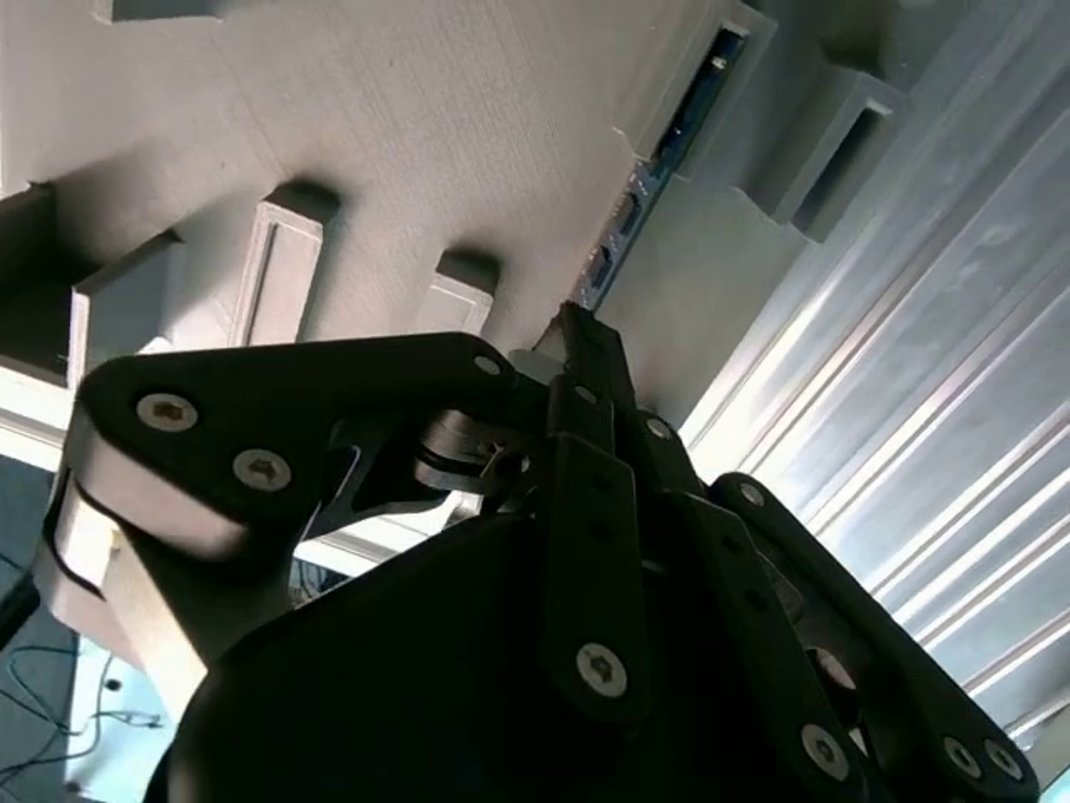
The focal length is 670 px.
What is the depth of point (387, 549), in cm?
25.8
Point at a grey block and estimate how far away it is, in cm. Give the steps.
Location: (291, 221)
Endpoints: (246, 258), (312, 278)
Size in the image = √((312 − 246)² + (278 − 258)²) = 69 px
Actual size ≈ 1.7 cm
Depth = focal length × actual size / size in the image = 670 × 1.7 / 69 = 16.5 cm
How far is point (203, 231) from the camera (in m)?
0.183
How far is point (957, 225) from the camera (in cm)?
18.1
